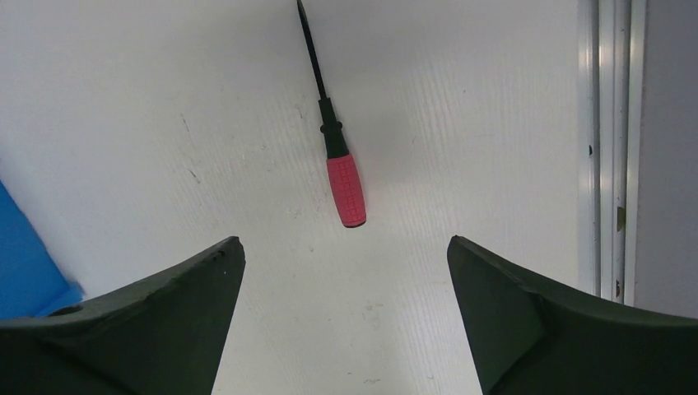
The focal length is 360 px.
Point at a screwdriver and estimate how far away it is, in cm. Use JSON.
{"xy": [329, 136], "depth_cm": 25.5}
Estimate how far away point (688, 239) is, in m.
0.29
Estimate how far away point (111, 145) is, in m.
0.27
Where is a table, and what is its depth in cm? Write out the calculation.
Location: (461, 164)
Edges: (12, 197), (579, 197)
Span in pixels = 579 - 12 = 567 px
Actual span ~ 46.2 cm
Depth = focal length * actual span / span in pixels = 360 * 46.2 / 567 = 29.3 cm
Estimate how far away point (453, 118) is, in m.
0.26
